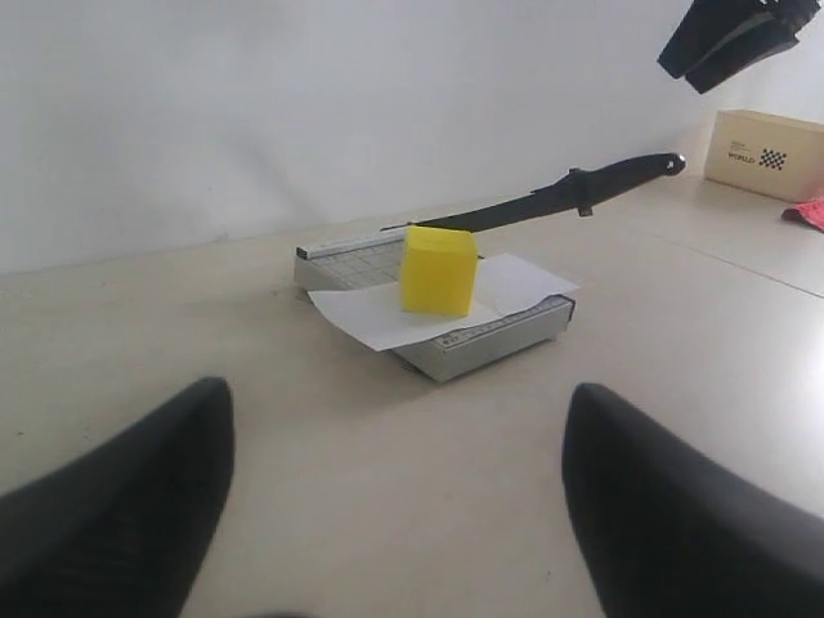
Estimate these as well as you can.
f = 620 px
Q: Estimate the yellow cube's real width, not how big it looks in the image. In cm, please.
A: about 6.3 cm
